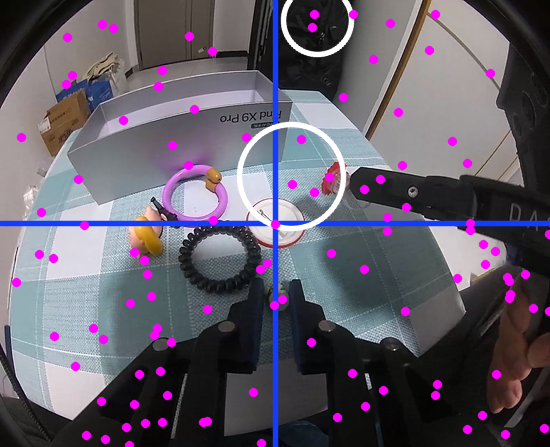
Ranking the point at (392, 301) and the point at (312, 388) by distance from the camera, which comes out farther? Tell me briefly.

Probably the point at (392, 301).

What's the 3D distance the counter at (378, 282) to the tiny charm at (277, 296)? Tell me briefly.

0.076 m

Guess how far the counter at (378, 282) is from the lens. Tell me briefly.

About 0.138 m.

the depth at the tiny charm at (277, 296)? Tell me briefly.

About 0.119 m.

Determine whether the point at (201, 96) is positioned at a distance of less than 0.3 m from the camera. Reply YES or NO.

YES

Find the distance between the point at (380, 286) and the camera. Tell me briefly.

The depth is 0.136 m.

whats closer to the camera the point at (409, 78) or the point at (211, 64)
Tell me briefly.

Pretty sure it's the point at (409, 78).

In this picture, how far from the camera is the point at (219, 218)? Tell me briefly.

About 0.150 m.

